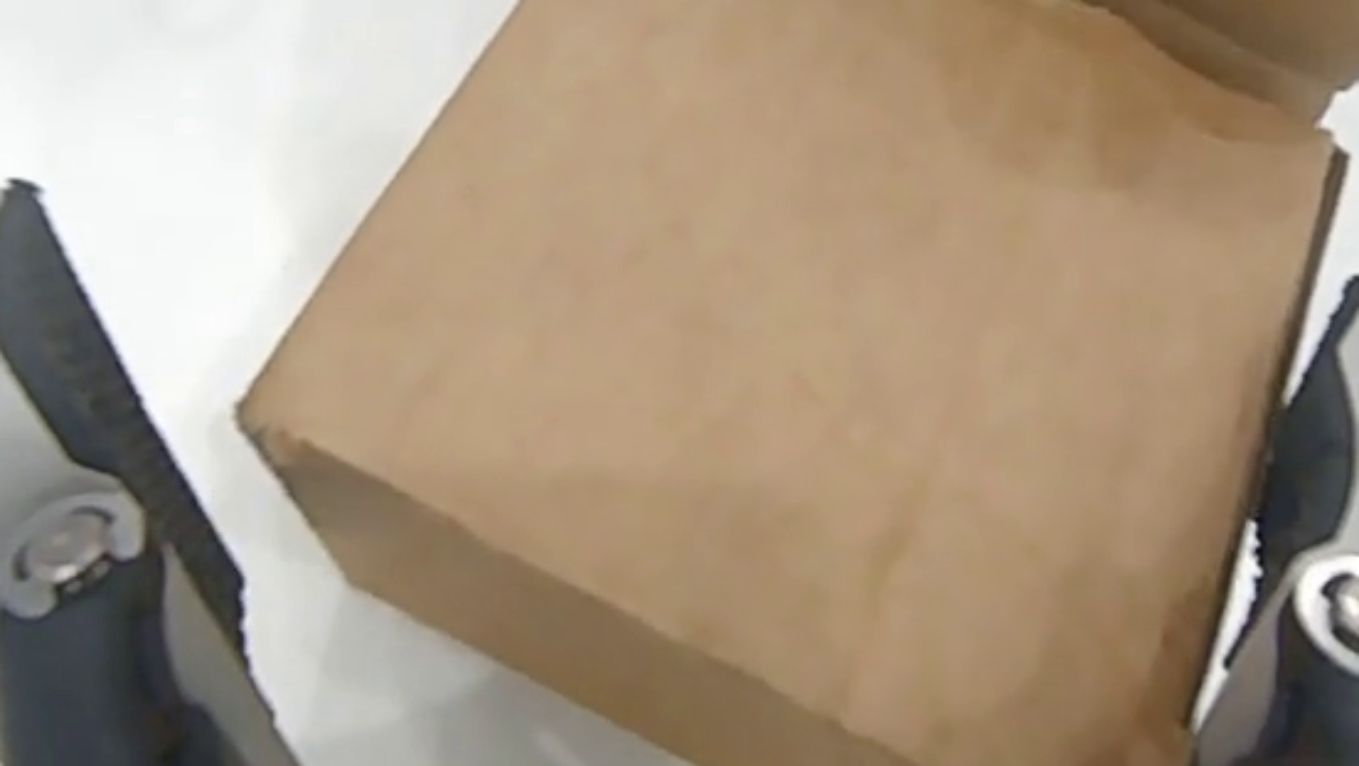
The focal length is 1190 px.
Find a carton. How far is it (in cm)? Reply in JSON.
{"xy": [835, 400], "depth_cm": 9.9}
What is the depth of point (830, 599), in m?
0.091
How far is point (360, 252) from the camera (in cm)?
9.8
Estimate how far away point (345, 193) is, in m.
0.183
